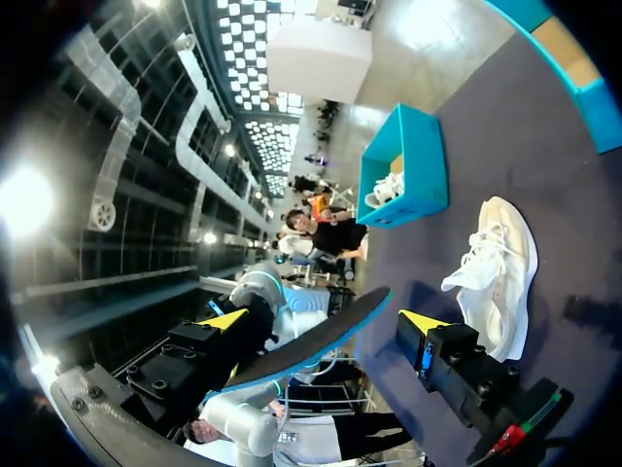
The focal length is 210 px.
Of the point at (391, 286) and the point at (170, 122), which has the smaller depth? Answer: the point at (391, 286)
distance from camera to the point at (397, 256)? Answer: 0.7 meters
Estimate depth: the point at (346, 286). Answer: 4.0 meters
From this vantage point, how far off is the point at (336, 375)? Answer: 2.8 meters
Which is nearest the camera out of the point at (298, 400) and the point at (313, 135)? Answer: the point at (298, 400)
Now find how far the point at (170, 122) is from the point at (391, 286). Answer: 5.7 meters
